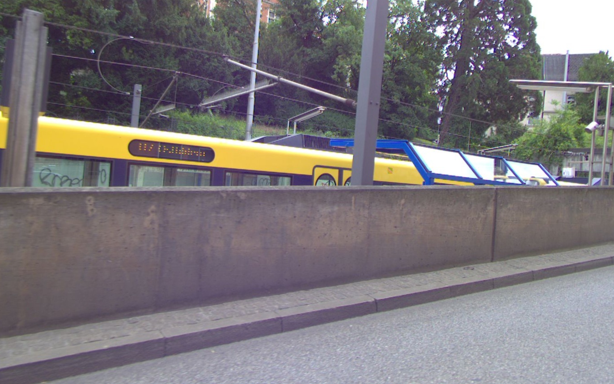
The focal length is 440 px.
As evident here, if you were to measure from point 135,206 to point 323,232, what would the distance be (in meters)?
2.11

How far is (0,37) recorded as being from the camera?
132 inches

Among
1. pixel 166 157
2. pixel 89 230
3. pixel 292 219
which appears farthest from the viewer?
pixel 166 157

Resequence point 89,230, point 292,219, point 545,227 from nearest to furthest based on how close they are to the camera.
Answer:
point 89,230 → point 292,219 → point 545,227

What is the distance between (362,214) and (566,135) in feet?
82.1

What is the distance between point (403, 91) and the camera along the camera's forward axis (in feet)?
151

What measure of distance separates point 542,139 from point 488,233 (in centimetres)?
2257

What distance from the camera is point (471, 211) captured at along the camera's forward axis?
6.53 metres

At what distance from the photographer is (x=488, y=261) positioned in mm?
6690

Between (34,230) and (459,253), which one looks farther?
(459,253)

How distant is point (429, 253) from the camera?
602 centimetres

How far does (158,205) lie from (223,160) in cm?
391

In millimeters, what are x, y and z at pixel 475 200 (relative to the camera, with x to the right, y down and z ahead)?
(2394, 113, 6612)

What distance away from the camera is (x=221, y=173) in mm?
10319

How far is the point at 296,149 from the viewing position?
338 inches

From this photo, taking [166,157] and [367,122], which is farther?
[166,157]

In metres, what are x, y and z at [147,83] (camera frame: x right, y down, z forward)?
(-8.58, -5.56, 22.70)

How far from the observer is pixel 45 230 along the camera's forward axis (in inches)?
128

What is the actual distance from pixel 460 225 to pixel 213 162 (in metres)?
4.01

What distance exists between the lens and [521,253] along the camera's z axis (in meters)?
7.30

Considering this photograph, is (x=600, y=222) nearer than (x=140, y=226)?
No

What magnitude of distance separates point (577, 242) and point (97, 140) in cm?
834

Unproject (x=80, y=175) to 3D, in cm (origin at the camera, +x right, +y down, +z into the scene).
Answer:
(-460, -32, 852)
